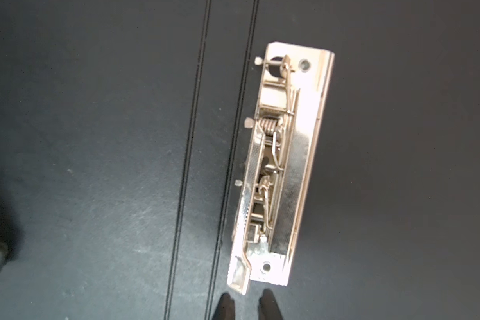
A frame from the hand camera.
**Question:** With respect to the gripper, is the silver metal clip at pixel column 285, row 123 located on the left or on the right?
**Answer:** right

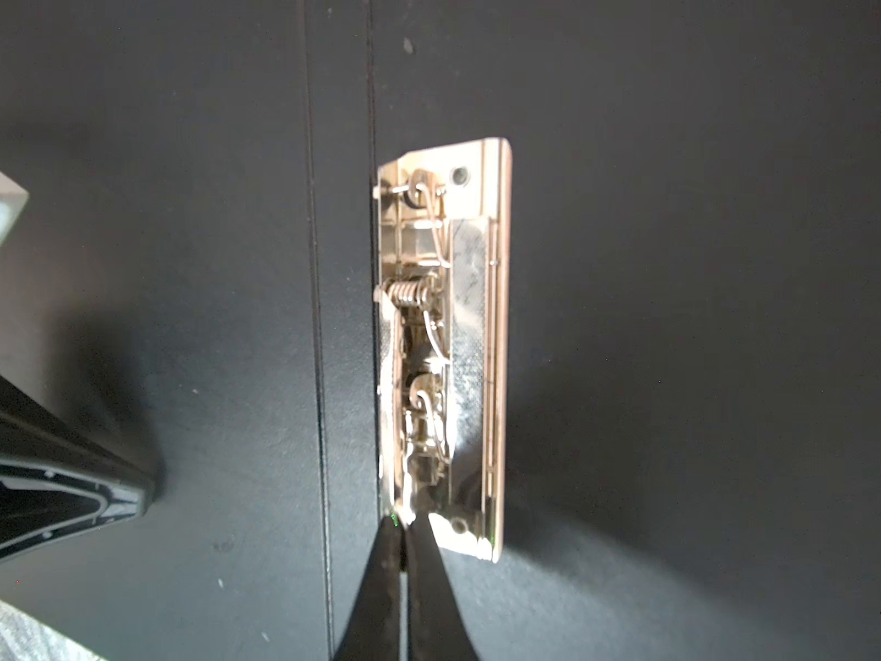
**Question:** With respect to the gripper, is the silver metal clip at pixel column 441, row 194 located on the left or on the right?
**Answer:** right

